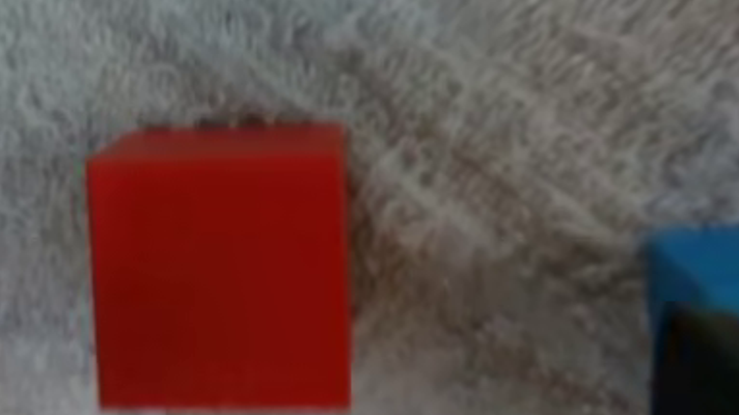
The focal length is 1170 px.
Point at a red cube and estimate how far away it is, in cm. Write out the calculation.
Pixel: (220, 269)
Endpoints: (215, 129), (224, 410)
Span in pixels = √((224 - 215)² + (410 - 129)²) = 281 px
Real span ≈ 4.5 cm
Distance = focal length × real span / span in pixels = 1170 × 4.5 / 281 = 18.7 cm
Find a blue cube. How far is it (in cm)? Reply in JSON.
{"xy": [736, 288], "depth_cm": 17.7}
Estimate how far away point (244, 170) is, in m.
0.17
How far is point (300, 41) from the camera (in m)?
0.20
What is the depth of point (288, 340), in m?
0.17
